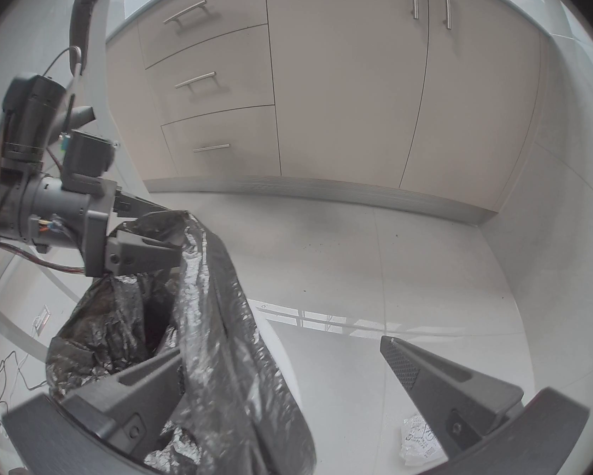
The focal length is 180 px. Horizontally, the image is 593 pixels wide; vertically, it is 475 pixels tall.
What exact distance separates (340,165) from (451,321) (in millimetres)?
511

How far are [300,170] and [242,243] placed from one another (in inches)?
11.51

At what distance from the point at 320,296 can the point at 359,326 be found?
0.107m

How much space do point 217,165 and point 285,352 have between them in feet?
2.058

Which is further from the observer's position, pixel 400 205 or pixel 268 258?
pixel 400 205

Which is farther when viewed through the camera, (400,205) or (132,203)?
(400,205)

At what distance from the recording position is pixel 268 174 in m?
0.605

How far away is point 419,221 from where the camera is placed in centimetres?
59.4

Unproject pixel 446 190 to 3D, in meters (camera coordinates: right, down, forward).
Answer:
(0.481, -0.154, 0.484)

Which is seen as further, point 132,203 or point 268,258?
point 268,258

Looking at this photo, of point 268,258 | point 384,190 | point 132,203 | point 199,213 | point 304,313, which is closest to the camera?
point 132,203

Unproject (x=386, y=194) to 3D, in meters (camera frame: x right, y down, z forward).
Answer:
(0.312, -0.151, 0.597)

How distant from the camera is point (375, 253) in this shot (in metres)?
0.491

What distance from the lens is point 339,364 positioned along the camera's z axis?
0.292 metres

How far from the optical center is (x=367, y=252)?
19.52 inches

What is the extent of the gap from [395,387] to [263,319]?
29.6cm

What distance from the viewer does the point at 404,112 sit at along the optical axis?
38.2 centimetres

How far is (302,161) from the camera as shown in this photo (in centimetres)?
54.8

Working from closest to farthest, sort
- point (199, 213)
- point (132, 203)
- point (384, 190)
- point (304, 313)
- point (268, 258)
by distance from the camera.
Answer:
point (132, 203), point (304, 313), point (268, 258), point (384, 190), point (199, 213)

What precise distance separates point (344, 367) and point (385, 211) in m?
0.543

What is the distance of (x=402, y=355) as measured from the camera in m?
0.066

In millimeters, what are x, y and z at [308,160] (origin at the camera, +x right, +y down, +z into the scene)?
(38, -235, 543)

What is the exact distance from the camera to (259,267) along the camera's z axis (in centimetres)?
46.6
